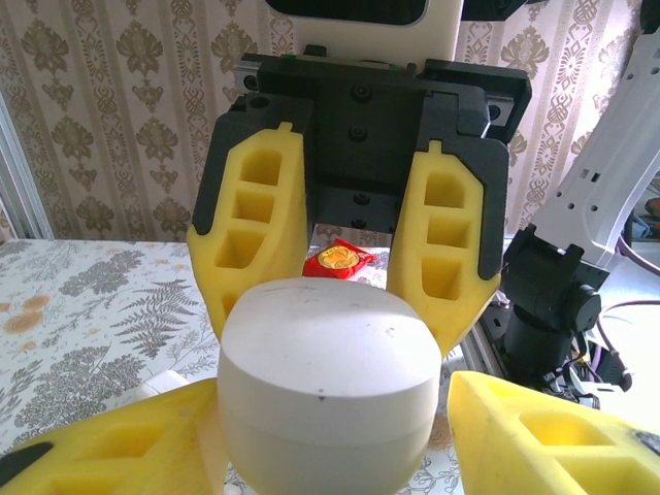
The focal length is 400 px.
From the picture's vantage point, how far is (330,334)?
0.076 metres

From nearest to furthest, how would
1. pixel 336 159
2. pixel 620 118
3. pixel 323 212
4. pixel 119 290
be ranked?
pixel 336 159 < pixel 323 212 < pixel 620 118 < pixel 119 290

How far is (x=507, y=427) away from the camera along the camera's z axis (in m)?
0.066

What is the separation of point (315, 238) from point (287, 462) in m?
0.661

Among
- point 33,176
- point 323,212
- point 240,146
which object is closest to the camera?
point 240,146

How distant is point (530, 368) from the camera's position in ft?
1.349

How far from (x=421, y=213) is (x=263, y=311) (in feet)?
0.156

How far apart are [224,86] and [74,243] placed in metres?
0.364

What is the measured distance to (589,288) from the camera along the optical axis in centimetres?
35.2

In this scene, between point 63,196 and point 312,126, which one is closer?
point 312,126

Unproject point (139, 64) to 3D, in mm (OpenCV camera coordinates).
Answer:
(-291, -276, 597)

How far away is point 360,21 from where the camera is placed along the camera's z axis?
117 mm

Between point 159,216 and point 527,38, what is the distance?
0.657 metres

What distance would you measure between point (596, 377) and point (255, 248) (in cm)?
46.9

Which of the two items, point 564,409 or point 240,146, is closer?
point 564,409

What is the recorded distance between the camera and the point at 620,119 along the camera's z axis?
33.2 centimetres

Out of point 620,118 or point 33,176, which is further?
point 33,176

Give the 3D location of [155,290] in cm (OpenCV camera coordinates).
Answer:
(-24.7, 5.8, 55.5)

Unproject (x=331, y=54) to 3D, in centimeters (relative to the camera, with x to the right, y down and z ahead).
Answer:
(-0.1, -6.5, 13.4)

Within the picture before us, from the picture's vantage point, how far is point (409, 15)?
0.110 meters

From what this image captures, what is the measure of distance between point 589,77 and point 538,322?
0.426m

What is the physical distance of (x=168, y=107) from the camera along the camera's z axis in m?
0.626

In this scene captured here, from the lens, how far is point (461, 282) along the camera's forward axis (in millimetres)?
98
